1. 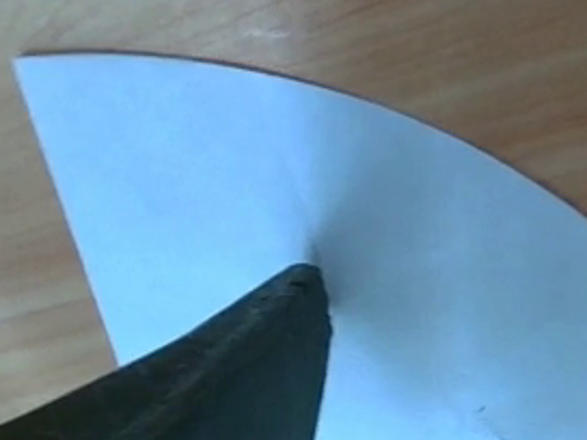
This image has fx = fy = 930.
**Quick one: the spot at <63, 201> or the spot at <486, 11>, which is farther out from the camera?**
spot at <63, 201>

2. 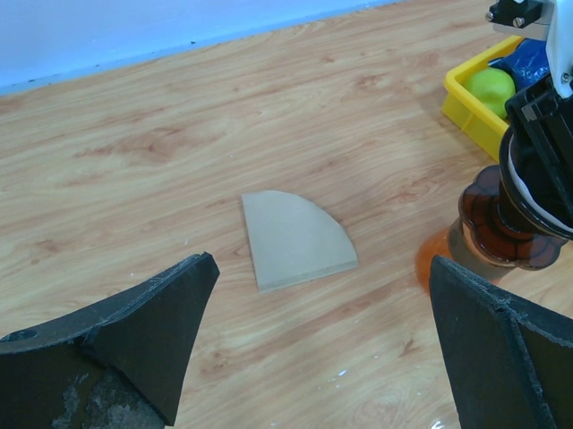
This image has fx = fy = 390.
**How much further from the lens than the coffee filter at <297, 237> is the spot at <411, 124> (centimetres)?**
9.5

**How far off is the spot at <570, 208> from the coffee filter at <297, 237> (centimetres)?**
26.8

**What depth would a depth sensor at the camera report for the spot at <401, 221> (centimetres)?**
46.0

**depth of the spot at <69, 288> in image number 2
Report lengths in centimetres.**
42.0

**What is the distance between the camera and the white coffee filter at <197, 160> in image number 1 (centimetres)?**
15.0

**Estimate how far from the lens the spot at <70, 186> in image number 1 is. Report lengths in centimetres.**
15.8

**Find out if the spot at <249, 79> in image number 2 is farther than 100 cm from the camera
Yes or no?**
No.

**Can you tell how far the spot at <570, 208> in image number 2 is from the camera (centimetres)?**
22.5

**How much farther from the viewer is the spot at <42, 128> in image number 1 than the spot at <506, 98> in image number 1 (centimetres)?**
2.0

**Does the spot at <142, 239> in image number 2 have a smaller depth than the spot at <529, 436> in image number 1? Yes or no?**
No.

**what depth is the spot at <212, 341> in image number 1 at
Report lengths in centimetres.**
11.3

